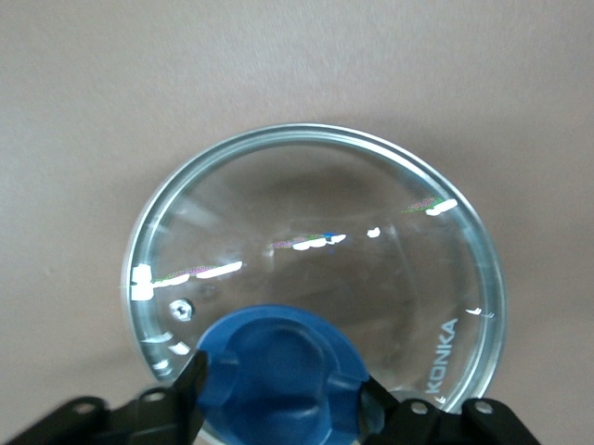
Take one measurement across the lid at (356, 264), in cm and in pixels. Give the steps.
Actual span ≈ 17.0 cm
Edges: (131, 240), (501, 280)
Apparent span = √((501 − 131)² + (280 − 240)²) = 372 px
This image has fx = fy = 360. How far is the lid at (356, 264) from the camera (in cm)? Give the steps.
Depth = focal length × actual span ÷ apparent span = 360 × 17.0 ÷ 372 = 16.5 cm
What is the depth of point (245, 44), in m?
0.144
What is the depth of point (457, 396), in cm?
17.1
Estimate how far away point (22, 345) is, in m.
0.189
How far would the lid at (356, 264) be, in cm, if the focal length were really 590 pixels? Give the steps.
Depth = focal length × actual span ÷ apparent span = 590 × 17.0 ÷ 372 = 27.0 cm
